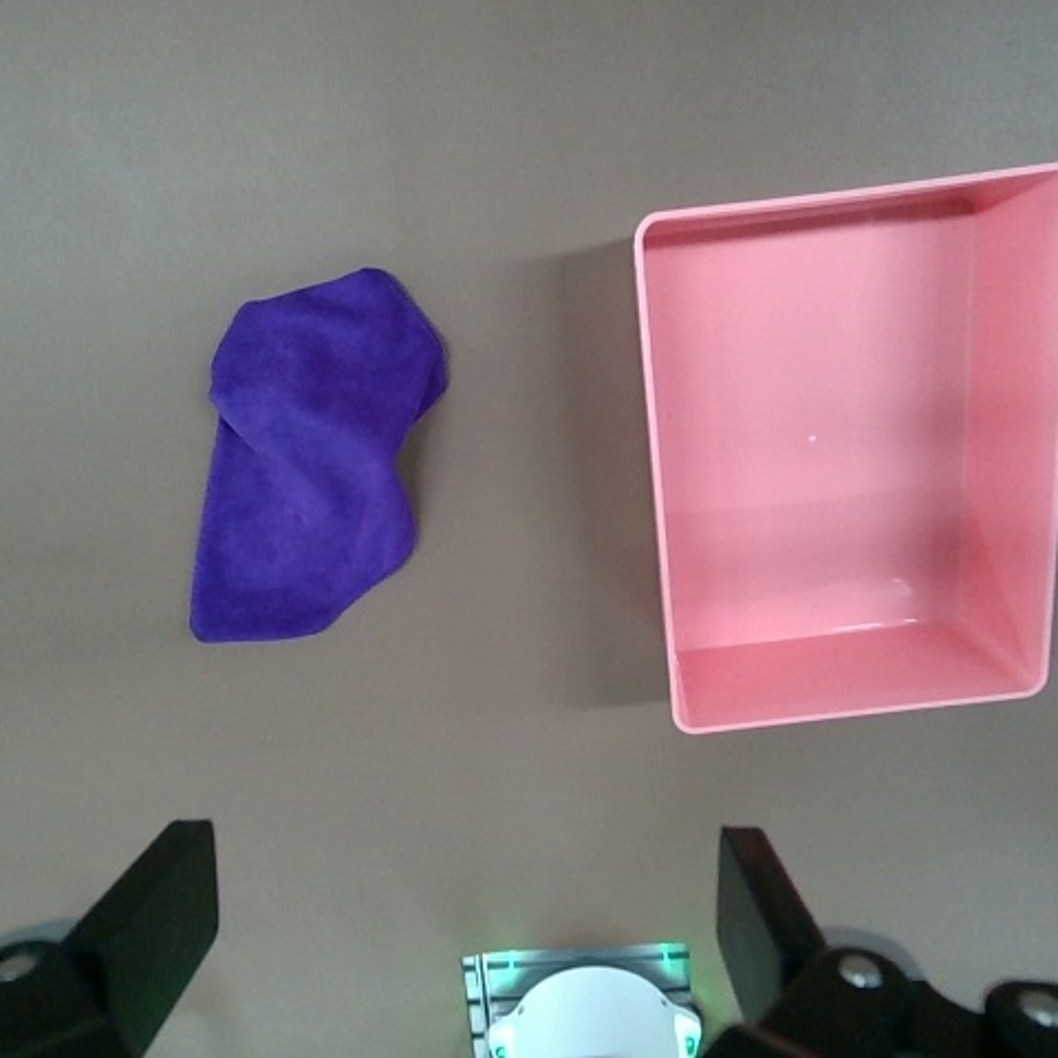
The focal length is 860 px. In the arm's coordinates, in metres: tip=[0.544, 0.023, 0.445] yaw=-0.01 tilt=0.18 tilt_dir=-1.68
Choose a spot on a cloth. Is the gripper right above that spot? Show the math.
Cloth: pixel (311, 452)
Spot straight below the gripper: (520, 433)
Gap right in the image ≈ -0.139 m
Gap up in the image ≈ -0.006 m
Image right, in the arm's axes = (cos(yaw), sin(yaw)) = (cos(-0.01), sin(-0.01)) = (1.000, -0.010)
Image up, in the arm's axes = (-sin(yaw), cos(yaw)) = (0.010, 1.000)
Move = gap right * image right + gap up * image up = -0.139 * (1.000, -0.010) + (-0.006) * (0.010, 1.000) = (-0.139, -0.005) m
Target = tip + move = (0.544, 0.023) + (-0.139, -0.005) = (0.405, 0.018) m
Length of the move = sqrt((-0.139)^2 + (-0.005)^2) = 0.139 m
Lined up (within 0.02 m)? 0.139 >= 0.02, so no
